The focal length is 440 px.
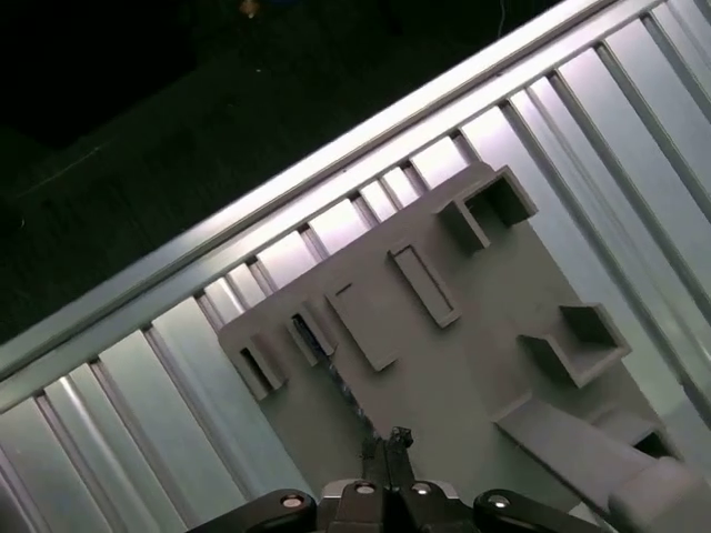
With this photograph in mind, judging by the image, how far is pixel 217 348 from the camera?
28.0 cm

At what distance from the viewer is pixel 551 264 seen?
283 millimetres

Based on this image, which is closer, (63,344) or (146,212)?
(63,344)

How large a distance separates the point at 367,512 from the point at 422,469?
18.6 cm

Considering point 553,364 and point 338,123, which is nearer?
point 553,364

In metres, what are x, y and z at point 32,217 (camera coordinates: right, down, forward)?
(-0.788, -0.136, 1.068)

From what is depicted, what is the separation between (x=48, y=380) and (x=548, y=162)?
35.4cm

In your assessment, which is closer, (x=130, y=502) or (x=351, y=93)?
(x=130, y=502)

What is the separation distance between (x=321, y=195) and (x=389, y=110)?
7.2cm

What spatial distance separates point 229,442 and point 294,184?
169mm

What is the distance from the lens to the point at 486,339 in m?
0.279

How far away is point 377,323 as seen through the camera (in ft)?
0.886

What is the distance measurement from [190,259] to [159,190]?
0.886 metres

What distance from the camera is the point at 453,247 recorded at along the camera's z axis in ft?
0.924

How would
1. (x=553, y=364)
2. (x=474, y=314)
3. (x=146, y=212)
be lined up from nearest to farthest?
(x=553, y=364)
(x=474, y=314)
(x=146, y=212)

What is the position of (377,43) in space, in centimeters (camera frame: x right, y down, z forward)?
(5.8, -57.4, 109.7)

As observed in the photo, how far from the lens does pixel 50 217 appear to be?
1.068 meters

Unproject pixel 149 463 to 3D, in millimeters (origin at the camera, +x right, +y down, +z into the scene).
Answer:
(-129, 121, 276)

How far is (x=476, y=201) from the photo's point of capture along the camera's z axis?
280 mm

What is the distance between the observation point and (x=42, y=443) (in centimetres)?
27.3

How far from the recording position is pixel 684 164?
29.6 cm

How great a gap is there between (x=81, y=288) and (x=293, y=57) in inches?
30.32

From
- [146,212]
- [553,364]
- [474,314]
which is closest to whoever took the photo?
[553,364]
